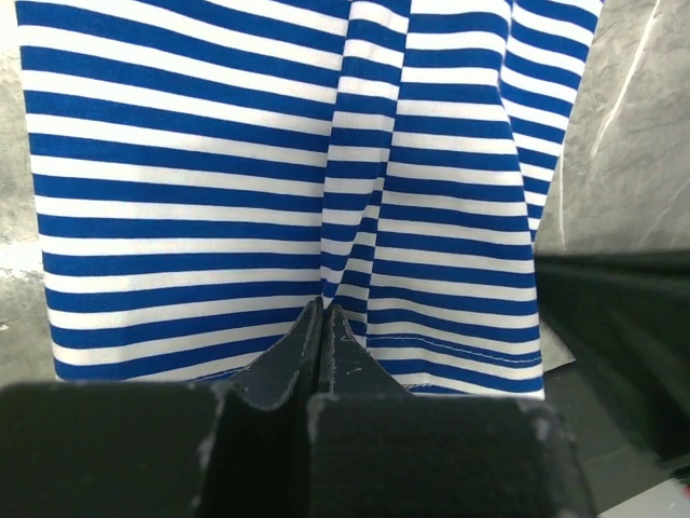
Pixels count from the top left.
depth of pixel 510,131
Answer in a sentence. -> Looking through the camera, pixel 510,131 is about 131 millimetres away.
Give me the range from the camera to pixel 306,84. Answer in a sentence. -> Relative to the camera, pixel 306,84 sits at a depth of 127 millimetres.
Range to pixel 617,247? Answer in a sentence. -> The estimated depth of pixel 617,247 from the camera is 201 millimetres.
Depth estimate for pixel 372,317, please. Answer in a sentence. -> From the viewpoint of this photo, pixel 372,317 is 156 millimetres away.
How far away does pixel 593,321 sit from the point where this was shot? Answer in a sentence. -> Along the camera's viewing axis, pixel 593,321 is 145 millimetres out.
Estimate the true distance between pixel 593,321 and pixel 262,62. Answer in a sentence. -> The vector from pixel 593,321 to pixel 262,62 has a length of 137 millimetres.
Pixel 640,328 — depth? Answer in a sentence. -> From the lens, pixel 640,328 is about 132 millimetres away.
